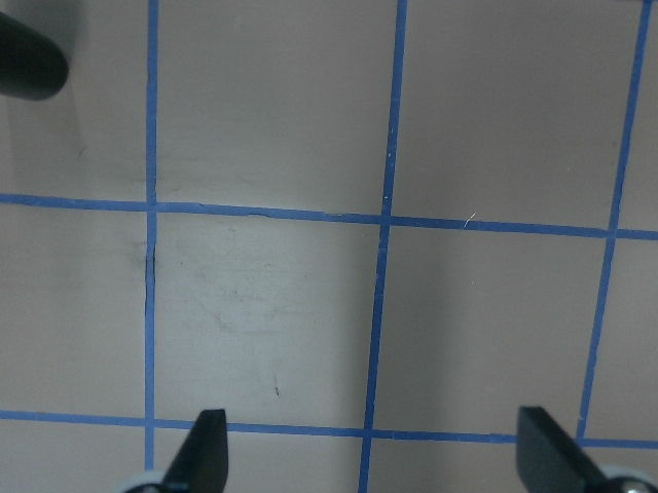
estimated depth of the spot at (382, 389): 0.52 meters
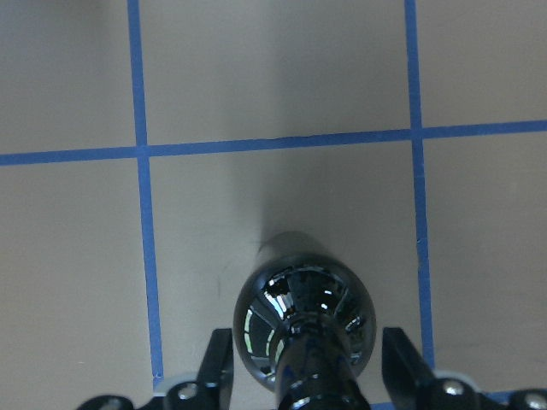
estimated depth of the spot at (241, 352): 0.19 meters
